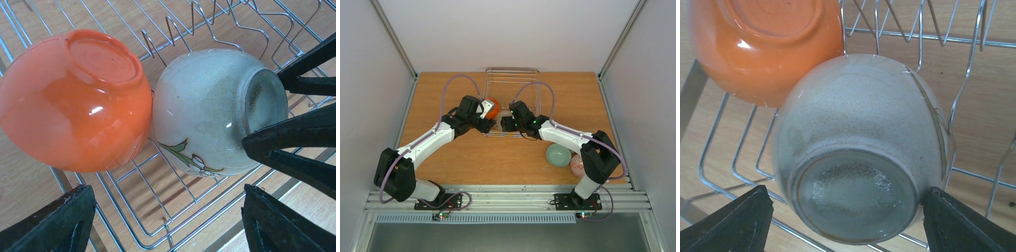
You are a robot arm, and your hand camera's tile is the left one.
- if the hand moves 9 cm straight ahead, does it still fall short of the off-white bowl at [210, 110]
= No.
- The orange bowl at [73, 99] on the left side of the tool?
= Yes.
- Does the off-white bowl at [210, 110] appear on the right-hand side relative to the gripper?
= Yes.
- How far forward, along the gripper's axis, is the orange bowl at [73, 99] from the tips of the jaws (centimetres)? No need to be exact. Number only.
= 5
